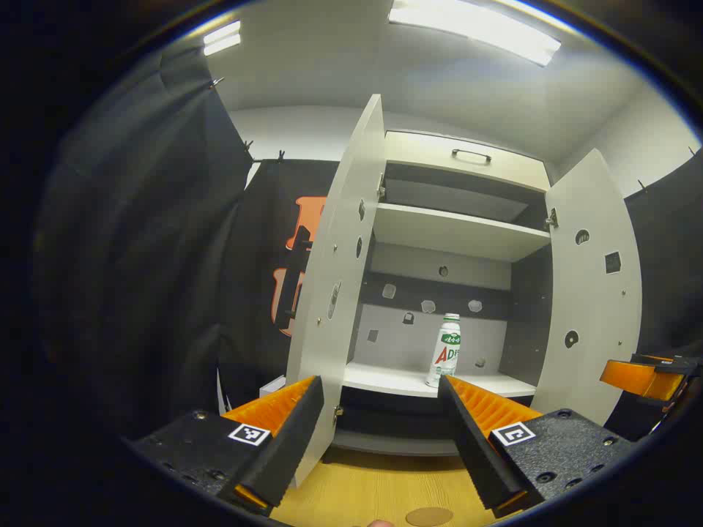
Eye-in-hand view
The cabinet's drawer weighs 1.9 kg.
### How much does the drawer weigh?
The drawer weighs 1.9 kg.

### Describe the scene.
A pale cabinet stands with both doors wide open, showing its shelves and a drawer at the top. Two black and orange gripper fingers reach in from the bottom of the view. Dark sheets hang around the area, and bright lights shine from the ceiling.

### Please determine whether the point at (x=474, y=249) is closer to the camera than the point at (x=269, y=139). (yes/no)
Yes

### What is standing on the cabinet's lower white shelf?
A white bottle with green and red markings is standing on it.

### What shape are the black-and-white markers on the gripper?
The markers are square.

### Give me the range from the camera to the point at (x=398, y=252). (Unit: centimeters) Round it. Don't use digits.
Seventy-five centimetres

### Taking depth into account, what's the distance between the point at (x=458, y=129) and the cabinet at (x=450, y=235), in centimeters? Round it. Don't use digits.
Two hundred one centimetres

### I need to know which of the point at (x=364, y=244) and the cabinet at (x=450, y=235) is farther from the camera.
The cabinet at (x=450, y=235)

